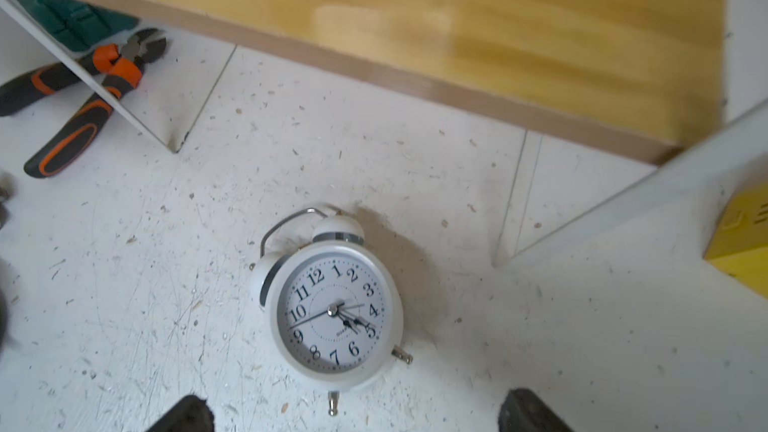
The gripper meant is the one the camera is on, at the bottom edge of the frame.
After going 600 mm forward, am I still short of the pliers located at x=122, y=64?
no
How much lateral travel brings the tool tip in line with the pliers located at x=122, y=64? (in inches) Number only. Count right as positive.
-8.0
